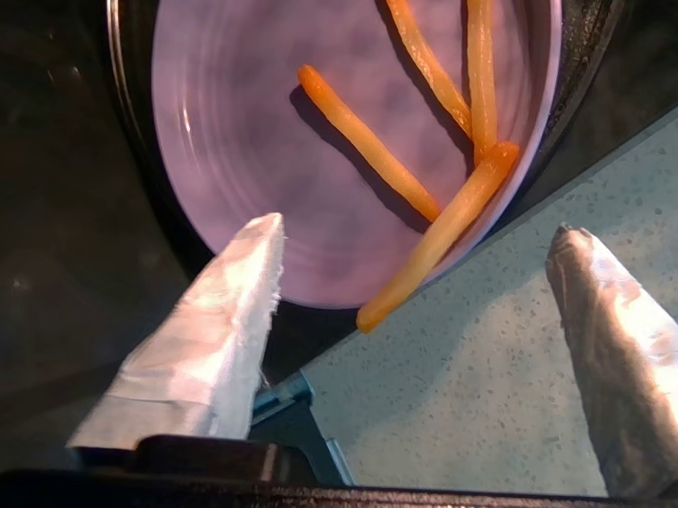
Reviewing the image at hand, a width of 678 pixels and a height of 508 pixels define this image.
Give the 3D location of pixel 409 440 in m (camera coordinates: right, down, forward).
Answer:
(0.044, 0.117, 0.282)

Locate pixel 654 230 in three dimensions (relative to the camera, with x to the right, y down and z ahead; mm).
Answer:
(144, -11, 199)

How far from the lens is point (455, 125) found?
172 millimetres

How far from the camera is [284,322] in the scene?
24.1cm

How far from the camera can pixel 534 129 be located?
14.7 cm

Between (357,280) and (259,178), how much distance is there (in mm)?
71

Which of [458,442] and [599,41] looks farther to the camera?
[458,442]

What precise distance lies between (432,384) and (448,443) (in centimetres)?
3.7

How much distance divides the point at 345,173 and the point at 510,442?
0.577 ft

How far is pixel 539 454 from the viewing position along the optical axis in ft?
0.790

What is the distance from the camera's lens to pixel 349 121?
189 millimetres

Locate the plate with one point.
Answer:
(251,128)

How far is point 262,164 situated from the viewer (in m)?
0.223

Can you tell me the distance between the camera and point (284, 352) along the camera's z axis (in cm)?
24.8

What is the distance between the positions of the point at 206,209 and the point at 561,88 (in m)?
0.163

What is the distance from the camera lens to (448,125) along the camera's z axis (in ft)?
0.570

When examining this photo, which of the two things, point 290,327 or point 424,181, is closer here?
point 424,181

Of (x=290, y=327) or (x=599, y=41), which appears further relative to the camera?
(x=290, y=327)
